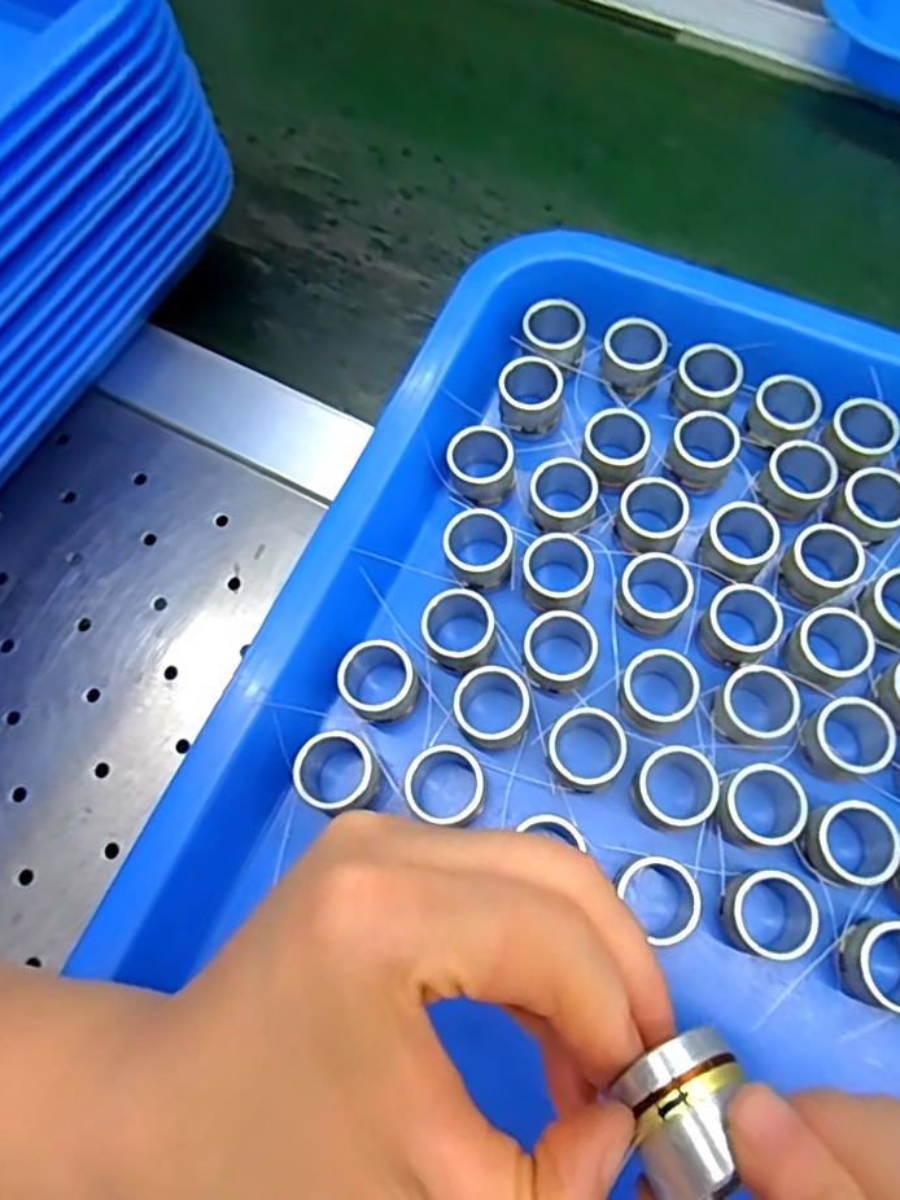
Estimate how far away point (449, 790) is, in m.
0.24
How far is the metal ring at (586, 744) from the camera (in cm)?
25.3
